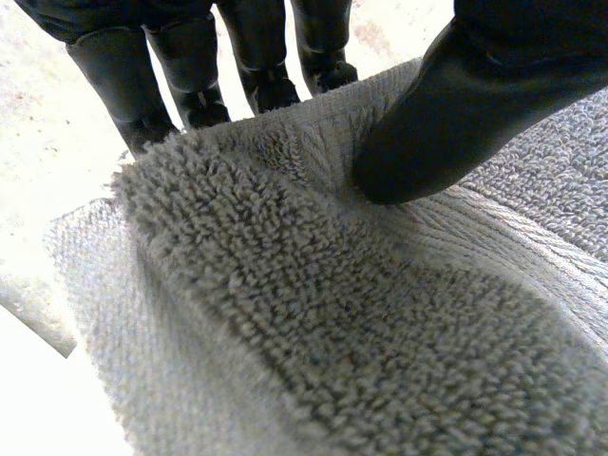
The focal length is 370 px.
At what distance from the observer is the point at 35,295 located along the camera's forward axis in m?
0.46

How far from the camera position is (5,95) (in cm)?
40.8

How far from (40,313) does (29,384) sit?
4.12 inches

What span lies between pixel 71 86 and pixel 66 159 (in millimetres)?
83

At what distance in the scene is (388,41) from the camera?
0.54 metres

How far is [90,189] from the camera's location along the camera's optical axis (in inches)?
17.94

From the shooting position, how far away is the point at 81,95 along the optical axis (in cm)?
43.1

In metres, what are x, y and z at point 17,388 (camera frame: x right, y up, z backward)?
(-0.290, -0.159, -0.373)

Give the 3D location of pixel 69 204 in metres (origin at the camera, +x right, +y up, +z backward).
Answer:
(-0.287, 0.032, -0.452)

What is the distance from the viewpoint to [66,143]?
1.433 ft

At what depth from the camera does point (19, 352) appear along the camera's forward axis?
1.346 feet

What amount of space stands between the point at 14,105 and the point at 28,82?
3.1 cm

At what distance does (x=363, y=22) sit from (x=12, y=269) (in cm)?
55.9

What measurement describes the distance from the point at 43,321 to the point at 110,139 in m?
0.25

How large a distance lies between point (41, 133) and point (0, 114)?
0.04m

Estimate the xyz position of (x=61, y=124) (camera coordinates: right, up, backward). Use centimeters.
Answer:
(-28.4, 12.4, -43.1)

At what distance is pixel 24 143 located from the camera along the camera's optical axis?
42.3 centimetres

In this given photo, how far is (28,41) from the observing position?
0.40 meters
